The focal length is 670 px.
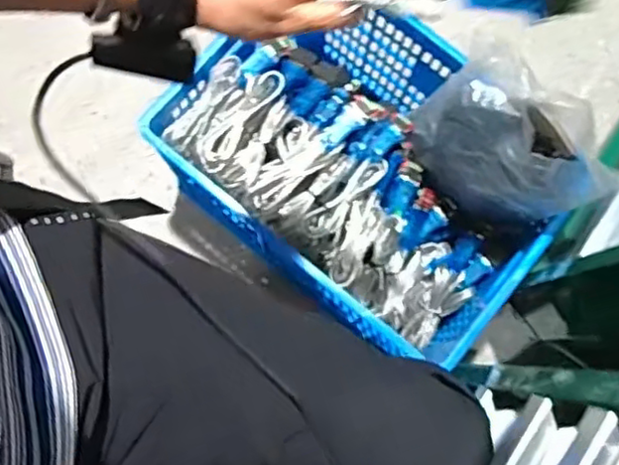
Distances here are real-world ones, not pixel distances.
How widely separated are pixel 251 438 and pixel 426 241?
1.674 feet

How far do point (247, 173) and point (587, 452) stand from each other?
527mm

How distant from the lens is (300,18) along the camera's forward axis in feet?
1.450

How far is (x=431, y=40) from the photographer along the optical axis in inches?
33.69

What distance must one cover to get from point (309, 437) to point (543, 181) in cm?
41.7

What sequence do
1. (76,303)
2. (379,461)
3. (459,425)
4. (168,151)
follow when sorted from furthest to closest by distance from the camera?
(168,151) → (459,425) → (379,461) → (76,303)

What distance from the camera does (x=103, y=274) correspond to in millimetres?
469

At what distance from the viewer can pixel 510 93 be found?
0.740 meters

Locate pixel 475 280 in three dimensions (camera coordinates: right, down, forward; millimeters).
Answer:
(230, 66, 909)

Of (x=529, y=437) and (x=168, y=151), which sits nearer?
(x=529, y=437)

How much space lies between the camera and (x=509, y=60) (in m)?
0.705

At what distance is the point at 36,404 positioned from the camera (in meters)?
0.396

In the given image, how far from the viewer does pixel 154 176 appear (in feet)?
3.522

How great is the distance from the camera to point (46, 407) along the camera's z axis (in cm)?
40.0

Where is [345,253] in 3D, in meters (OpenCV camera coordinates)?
(0.047, 0.027, 0.860)

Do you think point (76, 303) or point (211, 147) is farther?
point (211, 147)

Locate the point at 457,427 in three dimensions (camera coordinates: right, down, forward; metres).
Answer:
(0.123, 0.162, 0.548)

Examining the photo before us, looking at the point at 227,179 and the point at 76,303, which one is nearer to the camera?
the point at 76,303

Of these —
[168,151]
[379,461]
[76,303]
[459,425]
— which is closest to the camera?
[76,303]

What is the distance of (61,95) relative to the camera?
1061 millimetres

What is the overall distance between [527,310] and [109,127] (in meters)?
0.719

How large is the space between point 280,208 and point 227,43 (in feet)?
0.708

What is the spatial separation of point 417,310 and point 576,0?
574 millimetres
